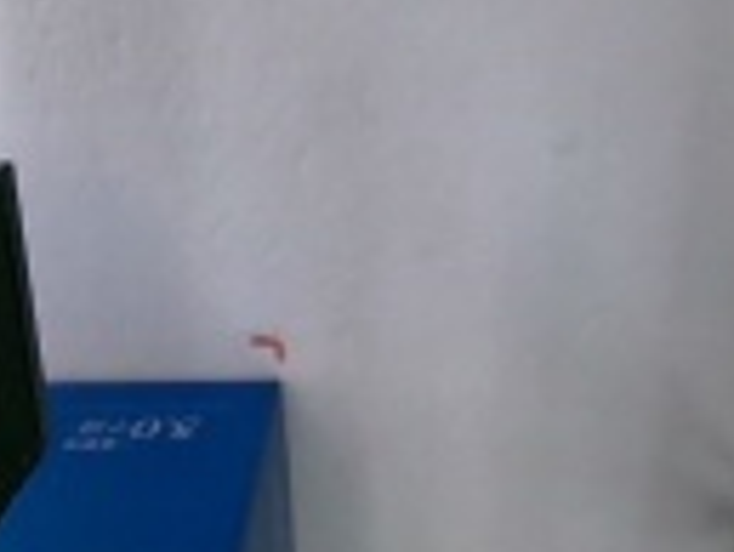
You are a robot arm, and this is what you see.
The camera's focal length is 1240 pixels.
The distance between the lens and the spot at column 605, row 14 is 0.319 m.
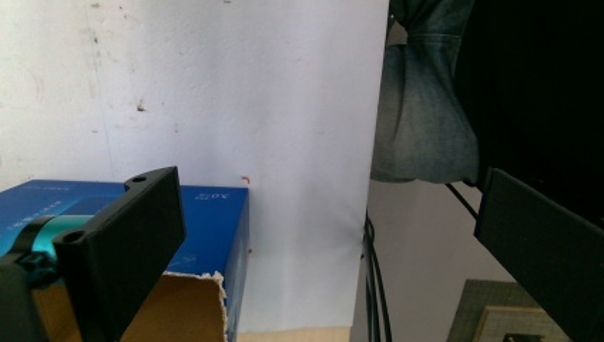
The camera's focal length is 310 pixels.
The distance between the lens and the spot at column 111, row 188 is 0.333 m.
